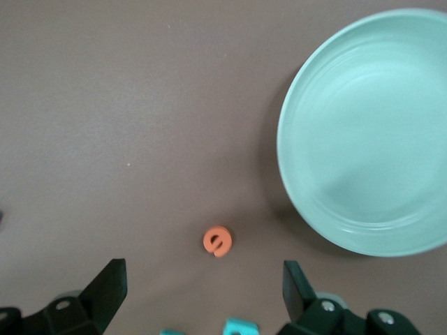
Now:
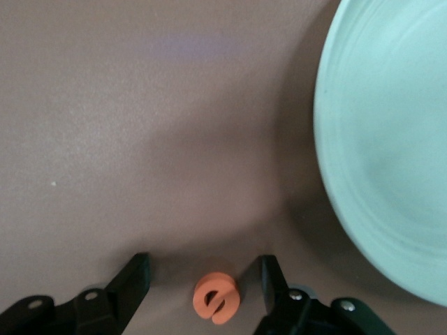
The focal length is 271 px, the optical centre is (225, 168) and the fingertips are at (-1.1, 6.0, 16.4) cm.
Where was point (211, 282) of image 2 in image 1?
[215, 230]
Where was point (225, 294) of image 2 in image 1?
[223, 238]
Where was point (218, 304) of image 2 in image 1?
[218, 243]
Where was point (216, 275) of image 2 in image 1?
[219, 227]
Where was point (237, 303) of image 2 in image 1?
[230, 244]
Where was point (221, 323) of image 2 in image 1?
[219, 256]
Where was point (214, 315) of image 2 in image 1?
[215, 250]
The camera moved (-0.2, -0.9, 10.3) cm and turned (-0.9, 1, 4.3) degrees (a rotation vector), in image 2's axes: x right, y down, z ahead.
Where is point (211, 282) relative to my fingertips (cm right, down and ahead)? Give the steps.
Same point in image 1: (215, 230)
Lens distortion: small
With the camera's turn undone = (215, 230) rotated by (0.9, -1, -4.3) degrees = (215, 226)
Parallax in y = 226 - 282 = -56 px
Pixels from centre = 226 - 168 = 58 px
Depth = (focal length * move down - pixels from centre * move ahead) / parallax = (271 * (-0.9) - 58 * 10.3) / (-56) = (-243.9 - 597.4) / (-56) = -841.3 / (-56) = 15.0 cm
Right of the camera = (x - centre x) * depth / focal length = (211 - 225) * 15.0 / 271 = -0.8 cm
Down from the camera = (y - centre y) * depth / focal length = (282 - 168) * 15.0 / 271 = 6.3 cm
From the fingertips = (right, down, depth) - fingertips = (-0.8, 6.3, 15.0) - (-1.1, 6.0, 16.4) = (0.3, 0.3, -1.4) cm
Is that point where the fingertips would close? yes
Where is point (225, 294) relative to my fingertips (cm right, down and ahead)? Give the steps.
Same point in image 1: (223, 238)
Lens distortion: small
With the camera's turn undone = (223, 238) rotated by (0.9, -1, -4.3) degrees = (223, 234)
Parallax in y = 234 - 294 = -60 px
Pixels from centre = 234 - 168 = 66 px
Depth = (focal length * move down - pixels from centre * move ahead) / parallax = (271 * (-0.9) - 66 * 10.3) / (-60) = (-243.9 - 679.8) / (-60) = -923.7 / (-60) = 15.4 cm
Right of the camera = (x - centre x) * depth / focal length = (225 - 225) * 15.4 / 271 = 0.0 cm
Down from the camera = (y - centre y) * depth / focal length = (294 - 168) * 15.4 / 271 = 7.2 cm
From the fingertips = (right, down, depth) - fingertips = (0.0, 7.2, 15.4) - (-1.1, 6.0, 16.4) = (1.1, 1.2, -1.0) cm
Is that point where the fingertips would close? maybe
